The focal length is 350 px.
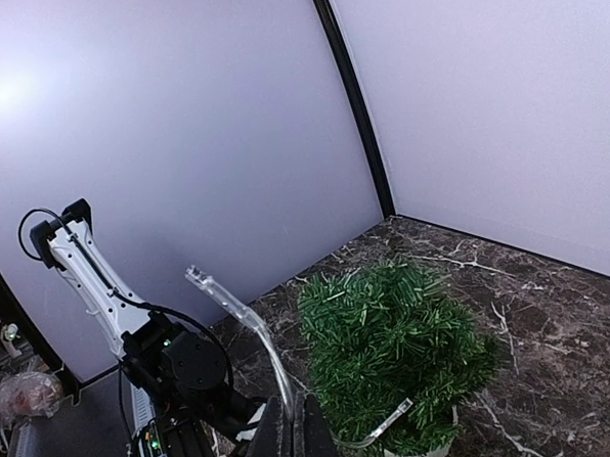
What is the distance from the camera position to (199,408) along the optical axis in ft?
1.170

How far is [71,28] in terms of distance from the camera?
21.67 inches

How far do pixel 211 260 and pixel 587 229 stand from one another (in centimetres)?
83.0

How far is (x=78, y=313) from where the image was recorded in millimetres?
687

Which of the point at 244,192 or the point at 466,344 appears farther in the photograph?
the point at 244,192

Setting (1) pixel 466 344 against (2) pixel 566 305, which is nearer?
(1) pixel 466 344

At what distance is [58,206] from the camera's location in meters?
0.623

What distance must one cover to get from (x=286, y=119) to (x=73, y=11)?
58.2 centimetres

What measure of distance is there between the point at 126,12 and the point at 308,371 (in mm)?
831

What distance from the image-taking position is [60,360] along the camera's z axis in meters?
0.673

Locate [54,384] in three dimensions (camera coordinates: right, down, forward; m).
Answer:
(-0.619, 0.391, 0.656)

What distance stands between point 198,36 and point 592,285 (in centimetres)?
96.5

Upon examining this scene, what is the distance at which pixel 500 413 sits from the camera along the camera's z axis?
14.93 inches

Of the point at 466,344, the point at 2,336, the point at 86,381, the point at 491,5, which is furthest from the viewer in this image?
the point at 2,336

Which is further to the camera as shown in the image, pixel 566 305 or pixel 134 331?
pixel 566 305

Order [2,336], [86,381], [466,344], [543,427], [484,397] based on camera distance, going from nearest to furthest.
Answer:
1. [466,344]
2. [543,427]
3. [484,397]
4. [86,381]
5. [2,336]

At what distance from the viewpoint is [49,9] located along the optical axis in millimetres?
512

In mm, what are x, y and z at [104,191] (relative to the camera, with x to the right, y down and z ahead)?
(-432, -81, 672)

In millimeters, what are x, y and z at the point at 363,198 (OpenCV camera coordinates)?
(174, -88, 1026)

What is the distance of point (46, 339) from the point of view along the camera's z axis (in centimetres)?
65.2

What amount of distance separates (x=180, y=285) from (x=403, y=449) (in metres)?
0.669

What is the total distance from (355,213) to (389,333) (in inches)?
31.07

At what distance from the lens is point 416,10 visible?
0.621m
